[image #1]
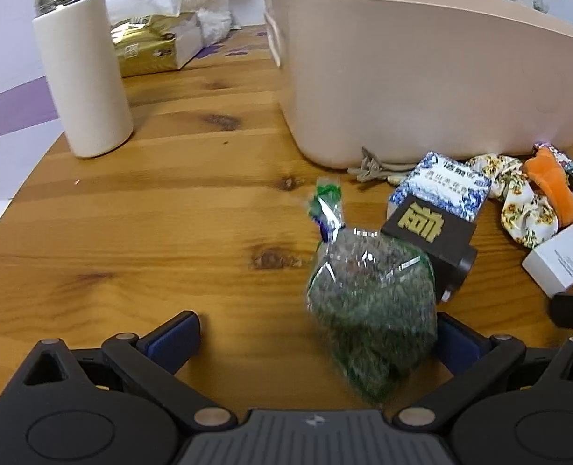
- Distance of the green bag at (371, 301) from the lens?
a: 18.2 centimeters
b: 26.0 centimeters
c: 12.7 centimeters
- c
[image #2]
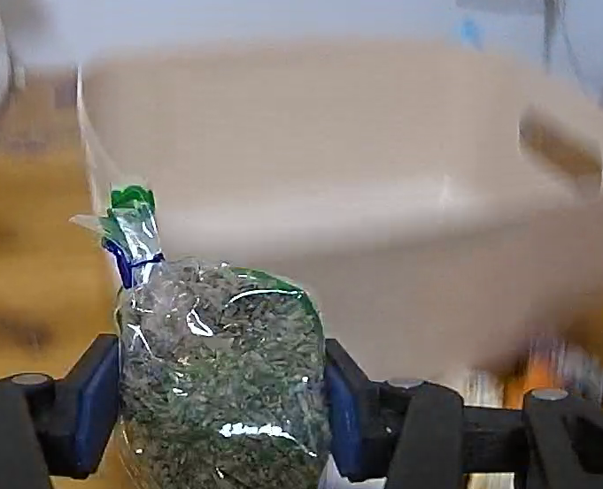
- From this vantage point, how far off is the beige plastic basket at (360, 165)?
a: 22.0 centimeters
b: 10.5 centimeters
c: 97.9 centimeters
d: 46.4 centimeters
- d
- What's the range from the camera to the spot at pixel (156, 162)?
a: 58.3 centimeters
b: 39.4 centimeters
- b
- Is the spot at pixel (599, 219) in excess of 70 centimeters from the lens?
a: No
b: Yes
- a
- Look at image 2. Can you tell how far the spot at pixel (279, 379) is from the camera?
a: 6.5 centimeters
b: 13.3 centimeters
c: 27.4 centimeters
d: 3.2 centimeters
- b
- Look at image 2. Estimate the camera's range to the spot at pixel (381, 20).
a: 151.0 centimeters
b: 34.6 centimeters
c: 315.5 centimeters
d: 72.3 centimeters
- d
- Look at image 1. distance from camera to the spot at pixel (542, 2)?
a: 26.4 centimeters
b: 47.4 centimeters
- b
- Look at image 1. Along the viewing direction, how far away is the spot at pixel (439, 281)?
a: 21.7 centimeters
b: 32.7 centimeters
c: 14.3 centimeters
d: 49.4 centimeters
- c
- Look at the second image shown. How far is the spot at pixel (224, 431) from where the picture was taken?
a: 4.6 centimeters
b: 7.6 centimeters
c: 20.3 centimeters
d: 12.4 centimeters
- d
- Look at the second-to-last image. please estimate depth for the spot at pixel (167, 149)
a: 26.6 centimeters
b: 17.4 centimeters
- a
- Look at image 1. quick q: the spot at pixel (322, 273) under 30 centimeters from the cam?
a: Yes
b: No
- a
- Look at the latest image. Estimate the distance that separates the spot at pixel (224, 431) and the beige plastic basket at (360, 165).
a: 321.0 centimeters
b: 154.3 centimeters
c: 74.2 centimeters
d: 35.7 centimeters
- d
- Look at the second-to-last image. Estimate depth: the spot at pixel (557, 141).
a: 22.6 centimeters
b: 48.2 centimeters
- a
